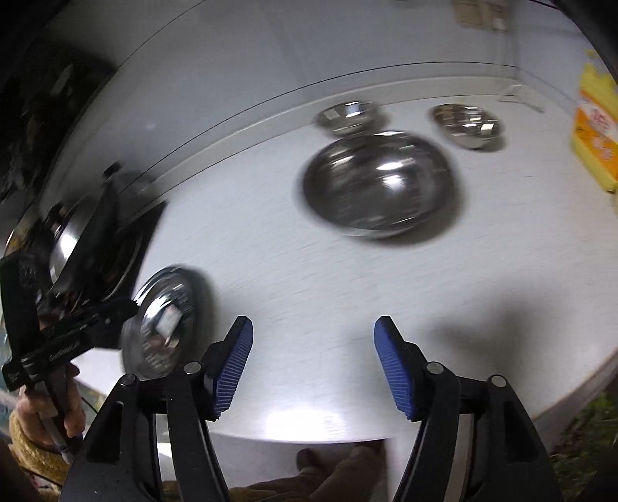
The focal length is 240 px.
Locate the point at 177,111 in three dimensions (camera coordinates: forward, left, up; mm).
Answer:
(389, 299, 330)

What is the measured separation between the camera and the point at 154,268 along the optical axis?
375 millimetres

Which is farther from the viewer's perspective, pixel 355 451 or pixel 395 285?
pixel 395 285

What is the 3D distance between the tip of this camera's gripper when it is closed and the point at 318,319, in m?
0.096

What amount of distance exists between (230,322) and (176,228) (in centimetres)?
27.2

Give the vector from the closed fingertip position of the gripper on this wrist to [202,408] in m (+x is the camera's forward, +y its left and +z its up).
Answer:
(-0.068, 0.037, -0.013)

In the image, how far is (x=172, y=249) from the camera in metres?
0.380

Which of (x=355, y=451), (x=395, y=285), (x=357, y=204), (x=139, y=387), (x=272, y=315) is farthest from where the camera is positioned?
(x=357, y=204)

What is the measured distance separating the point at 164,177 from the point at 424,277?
2.092 ft

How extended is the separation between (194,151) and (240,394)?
1.752ft

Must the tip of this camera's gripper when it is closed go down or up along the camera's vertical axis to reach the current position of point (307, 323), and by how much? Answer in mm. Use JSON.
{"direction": "down", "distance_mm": 25}

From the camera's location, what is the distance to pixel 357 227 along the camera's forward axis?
0.259m

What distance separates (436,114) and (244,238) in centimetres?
35.2

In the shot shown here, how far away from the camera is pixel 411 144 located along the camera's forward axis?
0.245 metres

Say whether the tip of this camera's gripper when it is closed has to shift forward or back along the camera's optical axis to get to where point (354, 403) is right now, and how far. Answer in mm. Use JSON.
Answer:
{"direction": "forward", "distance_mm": 41}

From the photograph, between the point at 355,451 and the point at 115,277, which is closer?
the point at 355,451

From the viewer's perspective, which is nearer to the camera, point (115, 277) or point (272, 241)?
point (272, 241)

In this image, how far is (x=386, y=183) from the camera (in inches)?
10.80

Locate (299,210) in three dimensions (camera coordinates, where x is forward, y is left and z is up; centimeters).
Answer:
(31.1, 1.5, 6.5)

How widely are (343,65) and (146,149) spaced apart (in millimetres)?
509

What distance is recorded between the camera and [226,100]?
15.48 inches

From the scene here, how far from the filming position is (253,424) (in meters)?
0.184

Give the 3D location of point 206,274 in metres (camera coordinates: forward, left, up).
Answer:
(0.311, 0.147, -0.021)

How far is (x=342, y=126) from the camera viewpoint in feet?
1.221

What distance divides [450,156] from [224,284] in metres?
0.361

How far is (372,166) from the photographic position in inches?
10.89

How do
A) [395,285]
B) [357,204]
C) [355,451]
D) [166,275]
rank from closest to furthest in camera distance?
[355,451] < [395,285] < [357,204] < [166,275]
